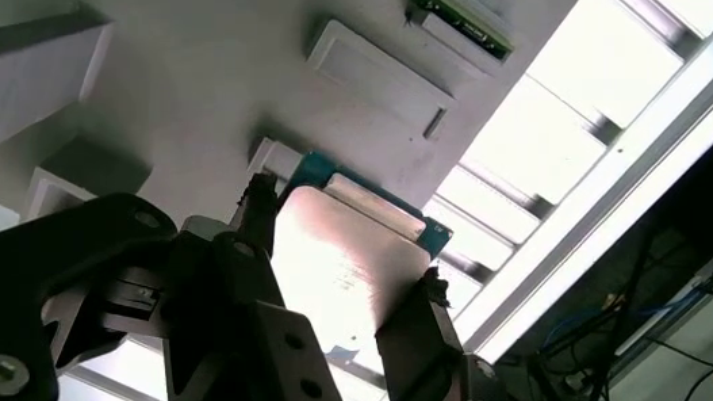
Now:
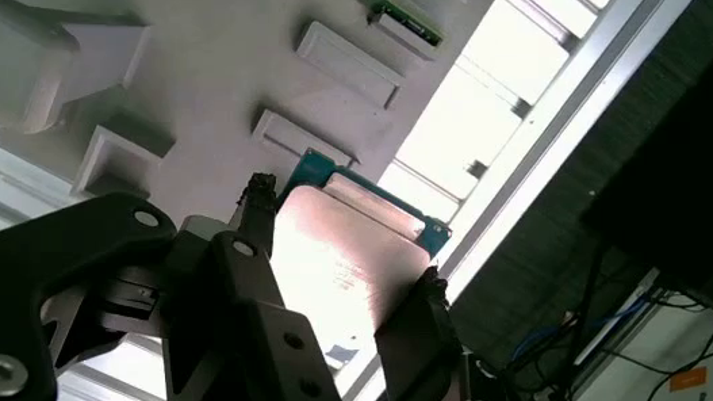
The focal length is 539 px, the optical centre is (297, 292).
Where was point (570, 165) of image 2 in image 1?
hidden
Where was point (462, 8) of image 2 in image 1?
[539, 2]
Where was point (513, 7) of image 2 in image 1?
out of view
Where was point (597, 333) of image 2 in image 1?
[643, 324]
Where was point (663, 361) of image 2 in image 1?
[711, 352]
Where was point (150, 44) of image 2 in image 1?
[113, 44]
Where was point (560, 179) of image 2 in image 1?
hidden
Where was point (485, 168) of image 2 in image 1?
[550, 206]
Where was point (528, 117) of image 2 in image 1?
[616, 144]
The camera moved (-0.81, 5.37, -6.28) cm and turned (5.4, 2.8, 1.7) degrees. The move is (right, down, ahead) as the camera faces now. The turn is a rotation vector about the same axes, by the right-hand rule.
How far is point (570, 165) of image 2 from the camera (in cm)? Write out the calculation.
In image 1: hidden, so can't triangulate
Estimated depth ~ 117.1 cm
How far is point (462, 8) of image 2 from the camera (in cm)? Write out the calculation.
In image 1: (539, 2)
Lens distortion: small
Corrected for the turn = (539, 2) rotated by (-5.4, -2.8, -1.7) degrees = (491, 63)
Disparity in y = 63 - 8 = 55 px
Pixels from centre = 63 - 292 = -229 px
Depth = (focal length * move down - pixels from centre * move ahead) / disparity = (539 * 5.37 - (-229) * (-6.28)) / 55 = (2894.43 - 1438.12) / 55 = 1456.31 / 55 = 26.5 cm
